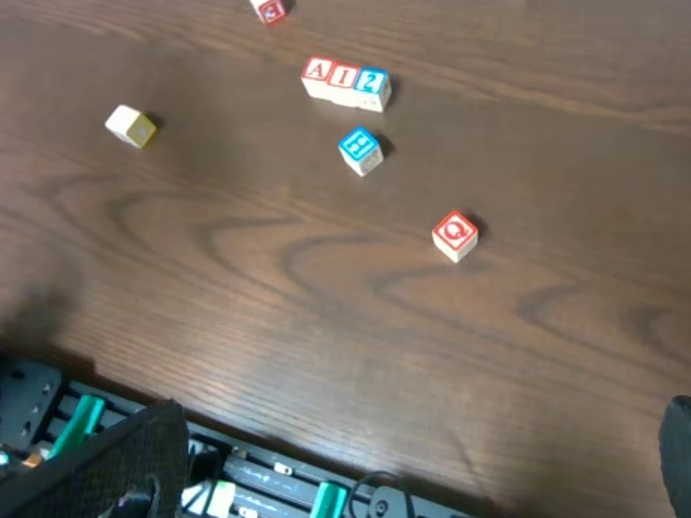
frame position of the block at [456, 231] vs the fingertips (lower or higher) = Higher.
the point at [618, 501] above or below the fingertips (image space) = Below.
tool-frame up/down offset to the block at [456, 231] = 8.8 cm down.
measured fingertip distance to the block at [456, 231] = 34.7 cm.
